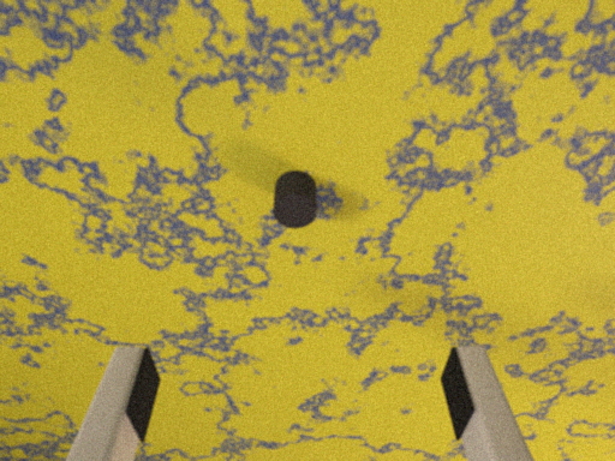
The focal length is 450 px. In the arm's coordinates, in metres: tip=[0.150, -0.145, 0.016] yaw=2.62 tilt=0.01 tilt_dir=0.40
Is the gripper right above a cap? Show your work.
Cap: pixel (294, 199)
Spot straight below the gripper: (302, 223)
Offset right in the image ≈ -0.003 m
Offset up in the image ≈ 0.023 m
Image right, in the arm's axes = (cos(yaw), sin(yaw)) = (cos(2.62), sin(2.62)) = (-0.867, 0.498)
Image up, in the arm's axes = (-sin(yaw), cos(yaw)) = (-0.498, -0.867)
Move = offset right × image right + offset up × image up = -0.003 × (-0.867, 0.498) + 0.023 × (-0.498, -0.867) = (-0.009, -0.021) m
Target = tip + move = (0.150, -0.145) + (-0.009, -0.021) = (0.141, -0.166) m
Length of the move = √((-0.009)² + (-0.021)²) = 0.023 m
Lined up (within 0.02 m)? 0.023 ≥ 0.02, so no
